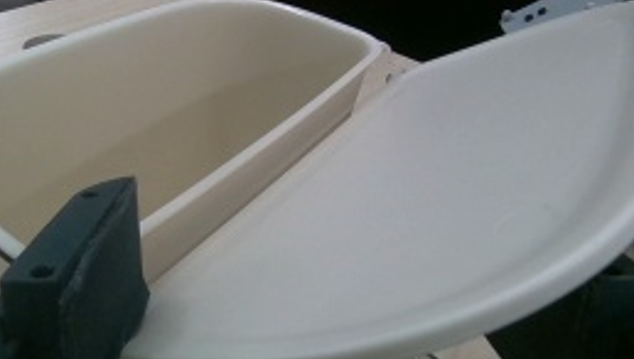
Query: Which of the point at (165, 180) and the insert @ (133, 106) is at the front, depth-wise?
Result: the insert @ (133, 106)
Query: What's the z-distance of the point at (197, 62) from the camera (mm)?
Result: 211 millimetres
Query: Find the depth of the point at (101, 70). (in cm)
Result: 17.2 centimetres
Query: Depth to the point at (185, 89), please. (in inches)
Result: 8.3 inches
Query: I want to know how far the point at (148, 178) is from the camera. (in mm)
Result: 211 millimetres
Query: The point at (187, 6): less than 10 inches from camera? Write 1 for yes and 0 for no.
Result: 1
